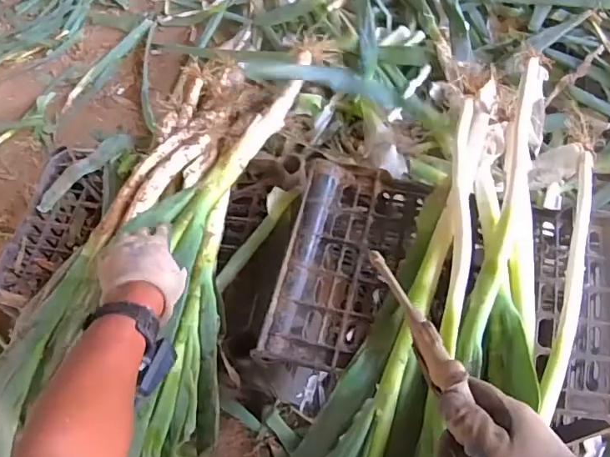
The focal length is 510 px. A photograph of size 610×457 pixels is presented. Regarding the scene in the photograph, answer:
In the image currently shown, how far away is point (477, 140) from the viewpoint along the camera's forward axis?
0.646 metres

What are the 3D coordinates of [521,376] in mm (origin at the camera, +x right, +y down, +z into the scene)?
(226, 151, 482)

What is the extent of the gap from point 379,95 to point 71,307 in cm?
69.9

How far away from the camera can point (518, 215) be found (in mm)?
575

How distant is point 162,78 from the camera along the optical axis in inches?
50.30

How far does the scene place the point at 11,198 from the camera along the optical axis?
1.153m

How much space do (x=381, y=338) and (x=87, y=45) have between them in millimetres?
1351

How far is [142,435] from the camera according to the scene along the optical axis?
1.775 ft

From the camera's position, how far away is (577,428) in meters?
0.673

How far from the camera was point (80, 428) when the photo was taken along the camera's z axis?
32.1cm

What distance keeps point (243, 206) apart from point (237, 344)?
209 millimetres

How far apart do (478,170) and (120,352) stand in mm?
479

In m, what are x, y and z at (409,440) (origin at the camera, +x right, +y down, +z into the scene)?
(0.113, 0.222, 0.499)

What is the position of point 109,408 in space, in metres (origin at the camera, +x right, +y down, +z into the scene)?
(-0.151, 0.142, 0.363)

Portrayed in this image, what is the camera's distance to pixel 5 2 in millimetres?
1667

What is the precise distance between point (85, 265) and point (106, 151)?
0.757ft

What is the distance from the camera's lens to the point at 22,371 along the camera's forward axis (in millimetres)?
577
